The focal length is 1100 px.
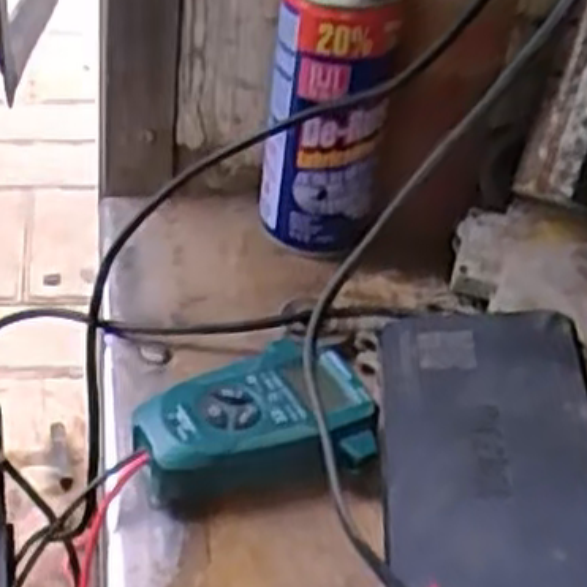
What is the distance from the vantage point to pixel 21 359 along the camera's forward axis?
979 mm

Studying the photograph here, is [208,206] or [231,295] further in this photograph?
[208,206]

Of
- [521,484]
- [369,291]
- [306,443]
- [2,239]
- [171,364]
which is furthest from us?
[2,239]

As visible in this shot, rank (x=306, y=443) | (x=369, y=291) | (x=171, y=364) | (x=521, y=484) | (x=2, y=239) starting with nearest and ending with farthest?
(x=521, y=484), (x=306, y=443), (x=171, y=364), (x=369, y=291), (x=2, y=239)

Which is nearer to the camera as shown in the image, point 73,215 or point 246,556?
point 246,556

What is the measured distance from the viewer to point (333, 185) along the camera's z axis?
604 millimetres

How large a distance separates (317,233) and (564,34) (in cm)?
16.8

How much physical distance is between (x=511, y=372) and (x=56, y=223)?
29.67 inches

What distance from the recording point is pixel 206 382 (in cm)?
50.4

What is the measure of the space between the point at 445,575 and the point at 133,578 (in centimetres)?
12.8

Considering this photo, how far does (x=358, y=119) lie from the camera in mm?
578

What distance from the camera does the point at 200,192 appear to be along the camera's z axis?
26.32 inches

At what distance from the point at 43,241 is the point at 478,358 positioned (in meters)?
0.733

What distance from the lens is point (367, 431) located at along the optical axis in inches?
19.58

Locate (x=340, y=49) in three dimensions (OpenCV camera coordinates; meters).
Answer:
(0.024, -0.123, 0.553)

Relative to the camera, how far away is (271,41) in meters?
0.616

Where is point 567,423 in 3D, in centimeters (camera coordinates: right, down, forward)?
(10.9, 5.1, 45.9)

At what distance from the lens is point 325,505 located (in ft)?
1.601

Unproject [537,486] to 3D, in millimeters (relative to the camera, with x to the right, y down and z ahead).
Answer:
(92, 73, 438)

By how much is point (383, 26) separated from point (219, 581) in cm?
27.5

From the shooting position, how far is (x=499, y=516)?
430 millimetres

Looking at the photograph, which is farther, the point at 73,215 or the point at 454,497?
the point at 73,215
